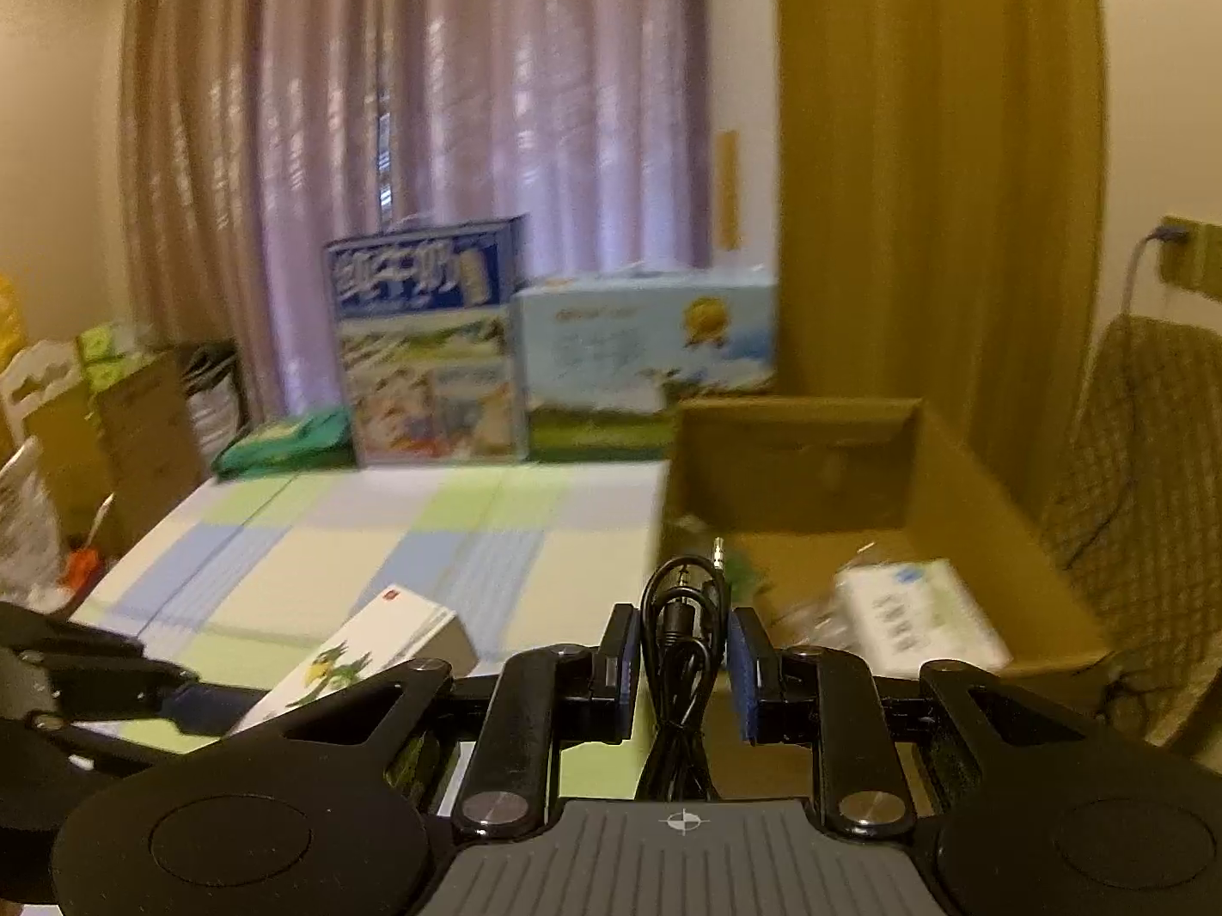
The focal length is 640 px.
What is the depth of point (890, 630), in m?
0.334
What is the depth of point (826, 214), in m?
0.749
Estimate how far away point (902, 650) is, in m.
0.316
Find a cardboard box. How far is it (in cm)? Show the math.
Pixel: (609, 348)
Endpoints: (522, 373), (773, 359)
Apparent size = sqrt((773 - 522)^2 + (373 - 359)^2) = 251 px
Physical size ≈ 27.1 cm
Depth = focal length * physical size / apparent size = 640 * 27.1 / 251 = 69.1 cm
